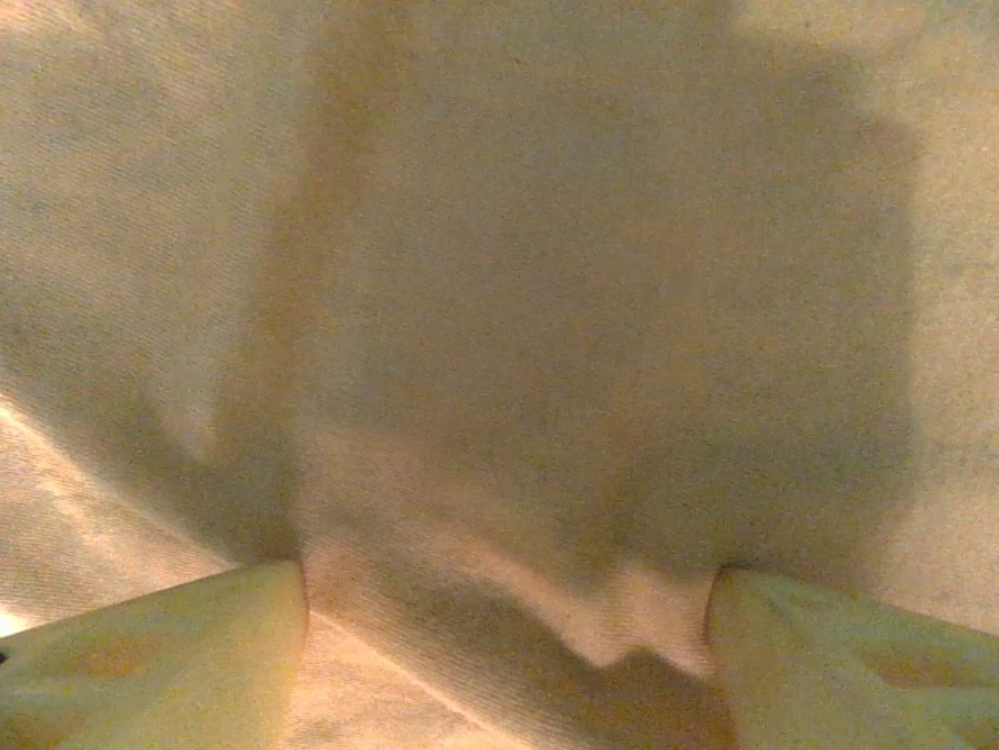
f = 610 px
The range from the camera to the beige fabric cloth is 8 centimeters.
